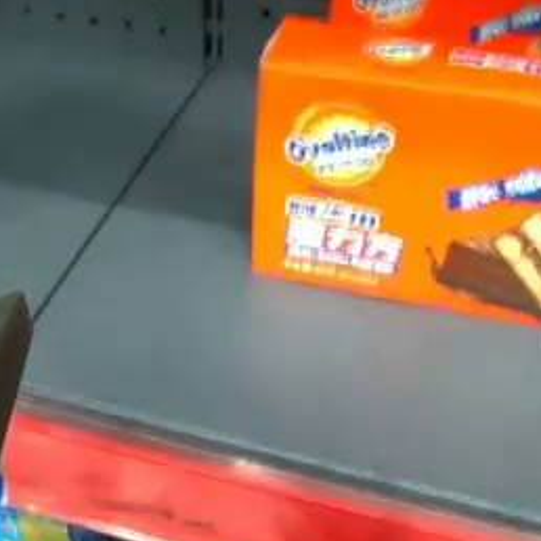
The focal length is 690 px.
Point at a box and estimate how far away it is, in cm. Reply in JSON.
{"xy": [516, 172], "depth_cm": 24.6}
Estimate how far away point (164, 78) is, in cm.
43.8
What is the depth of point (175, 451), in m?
0.25
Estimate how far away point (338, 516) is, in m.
0.24
